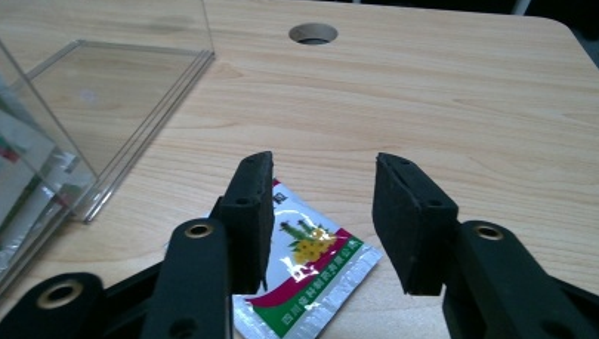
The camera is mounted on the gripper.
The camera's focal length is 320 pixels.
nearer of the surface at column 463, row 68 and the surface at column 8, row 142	the surface at column 8, row 142
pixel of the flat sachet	column 315, row 276
